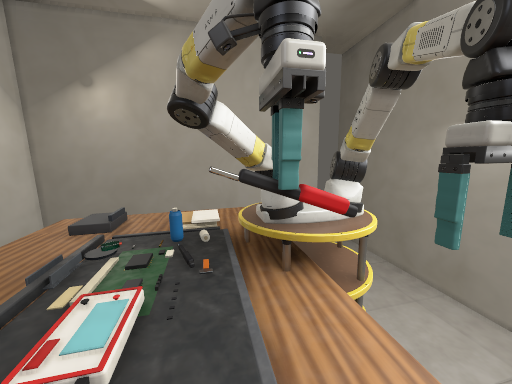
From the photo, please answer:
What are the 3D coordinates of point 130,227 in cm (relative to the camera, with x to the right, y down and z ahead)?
(-72.9, 20.6, 125.7)

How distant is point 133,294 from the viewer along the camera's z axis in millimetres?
512

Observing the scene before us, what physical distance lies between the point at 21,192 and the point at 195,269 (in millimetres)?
2238

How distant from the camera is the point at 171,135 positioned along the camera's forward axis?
2267mm

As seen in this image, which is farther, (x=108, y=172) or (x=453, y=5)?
(x=108, y=172)

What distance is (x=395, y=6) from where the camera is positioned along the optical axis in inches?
78.10

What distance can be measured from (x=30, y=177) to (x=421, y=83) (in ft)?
11.880

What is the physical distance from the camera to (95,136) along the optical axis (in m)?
2.114

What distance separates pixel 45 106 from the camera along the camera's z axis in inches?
78.31

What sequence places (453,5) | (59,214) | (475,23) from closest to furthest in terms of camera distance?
1. (475,23)
2. (453,5)
3. (59,214)

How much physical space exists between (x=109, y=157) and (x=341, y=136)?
2821 mm

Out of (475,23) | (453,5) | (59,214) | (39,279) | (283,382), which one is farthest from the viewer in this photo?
(59,214)

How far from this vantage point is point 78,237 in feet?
3.641

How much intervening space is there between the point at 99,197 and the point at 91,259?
1777mm

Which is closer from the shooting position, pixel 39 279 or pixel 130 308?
pixel 130 308

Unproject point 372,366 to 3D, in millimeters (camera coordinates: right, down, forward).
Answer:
(220, 330, 409)

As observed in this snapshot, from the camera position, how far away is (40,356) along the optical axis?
349 millimetres

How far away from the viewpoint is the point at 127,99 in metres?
2.127

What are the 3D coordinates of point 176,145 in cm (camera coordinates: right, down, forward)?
(-84.2, -49.2, 229.3)

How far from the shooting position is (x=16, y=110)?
6.214ft

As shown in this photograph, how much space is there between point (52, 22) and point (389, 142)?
333.9 cm

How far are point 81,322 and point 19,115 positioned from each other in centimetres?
248.9

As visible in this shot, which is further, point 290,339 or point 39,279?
point 39,279
